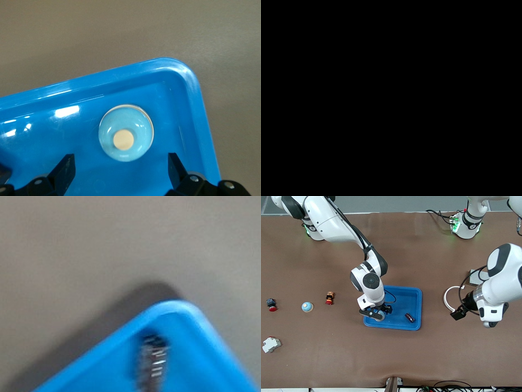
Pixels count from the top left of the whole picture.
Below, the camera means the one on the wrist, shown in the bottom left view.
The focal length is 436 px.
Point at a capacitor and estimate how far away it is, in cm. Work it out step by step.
Location: (152, 364)
Edge pixels: (136, 363), (165, 367)
Size in the image = sqrt((165 - 136)^2 + (367 - 363)^2) = 29 px
Actual size: about 3.1 cm
Depth = focal length * actual size / size in the image = 436 * 3.1 / 29 = 46.6 cm
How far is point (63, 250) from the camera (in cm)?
44.0
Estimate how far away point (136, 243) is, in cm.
44.5
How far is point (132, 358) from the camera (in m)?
0.483
